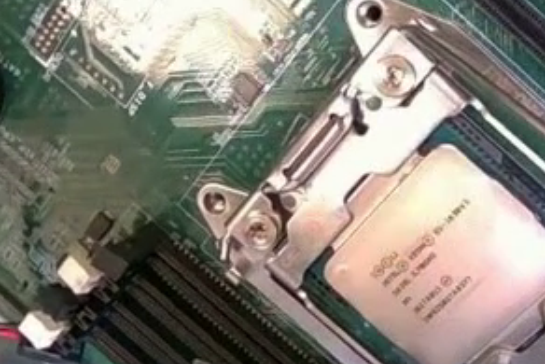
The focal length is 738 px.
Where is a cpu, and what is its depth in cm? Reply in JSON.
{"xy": [454, 260], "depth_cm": 15.3}
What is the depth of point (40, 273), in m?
0.190
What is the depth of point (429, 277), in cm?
15.5
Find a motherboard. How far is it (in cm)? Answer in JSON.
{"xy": [94, 198], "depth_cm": 17.9}
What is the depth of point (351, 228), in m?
0.157
